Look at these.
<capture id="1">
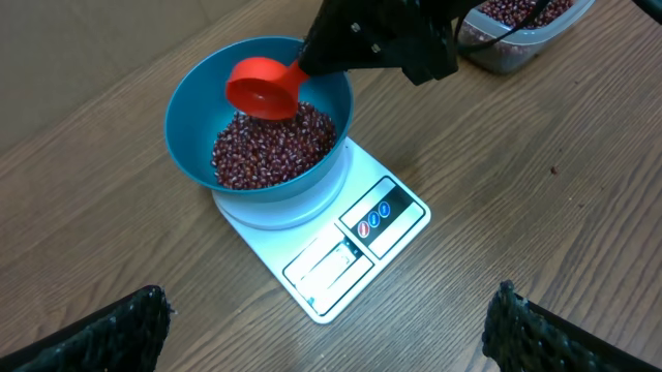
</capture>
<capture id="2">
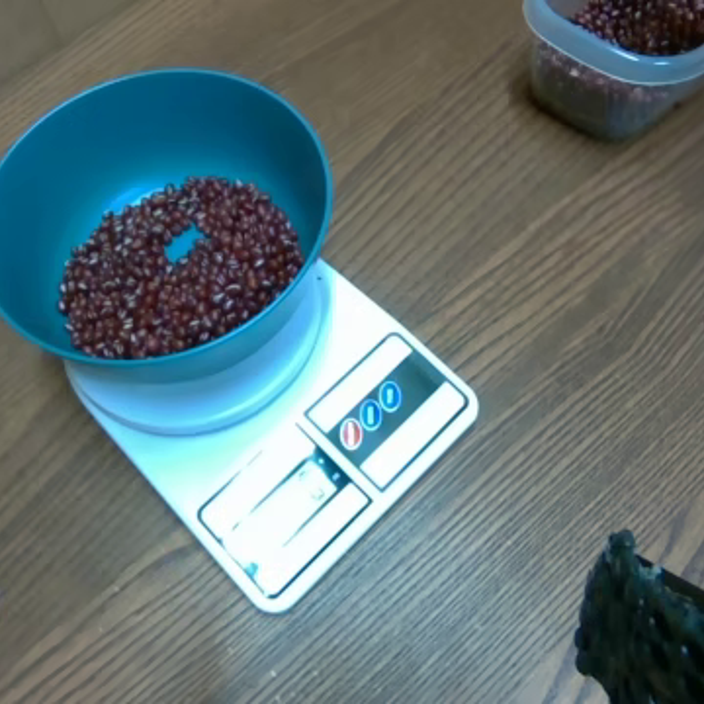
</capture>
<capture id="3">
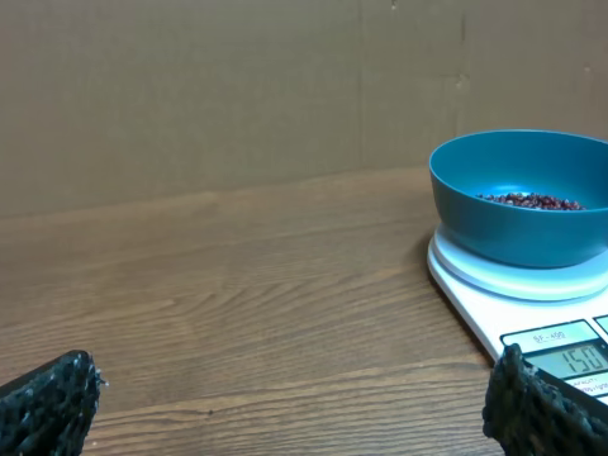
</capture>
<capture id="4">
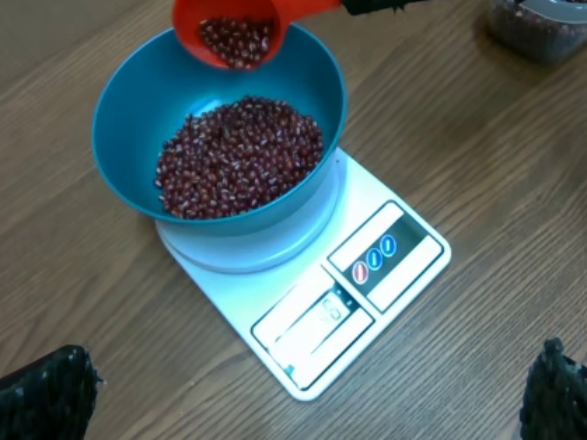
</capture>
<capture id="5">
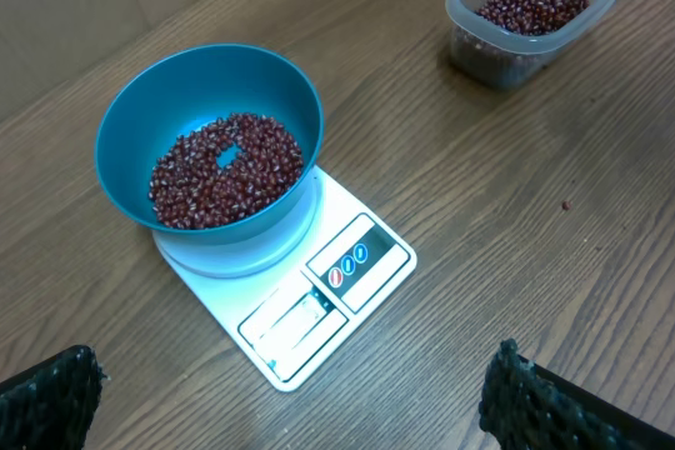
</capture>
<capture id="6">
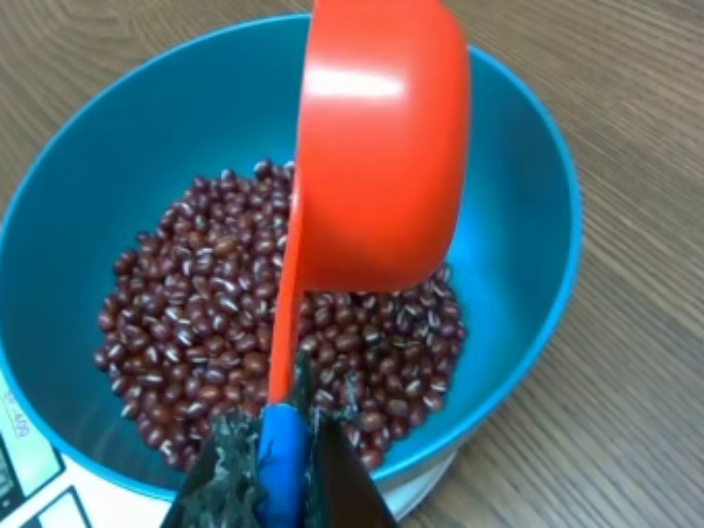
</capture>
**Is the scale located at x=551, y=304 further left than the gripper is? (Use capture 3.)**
No

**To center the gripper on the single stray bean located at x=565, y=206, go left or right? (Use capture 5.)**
right

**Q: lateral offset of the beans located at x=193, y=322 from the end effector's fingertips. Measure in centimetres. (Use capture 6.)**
left by 3.5

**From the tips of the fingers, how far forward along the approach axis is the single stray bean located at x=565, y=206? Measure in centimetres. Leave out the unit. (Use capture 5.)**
25.3

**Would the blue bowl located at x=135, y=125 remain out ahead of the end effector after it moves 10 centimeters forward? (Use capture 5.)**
Yes

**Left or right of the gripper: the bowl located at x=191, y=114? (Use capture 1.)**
left

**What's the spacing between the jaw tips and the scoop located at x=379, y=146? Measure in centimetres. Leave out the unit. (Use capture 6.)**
5.7

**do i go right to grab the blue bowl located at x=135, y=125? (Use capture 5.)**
No

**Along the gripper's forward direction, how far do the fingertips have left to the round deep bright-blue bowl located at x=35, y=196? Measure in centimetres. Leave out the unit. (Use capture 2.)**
26.0

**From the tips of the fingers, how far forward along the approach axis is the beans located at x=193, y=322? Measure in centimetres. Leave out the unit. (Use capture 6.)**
11.0

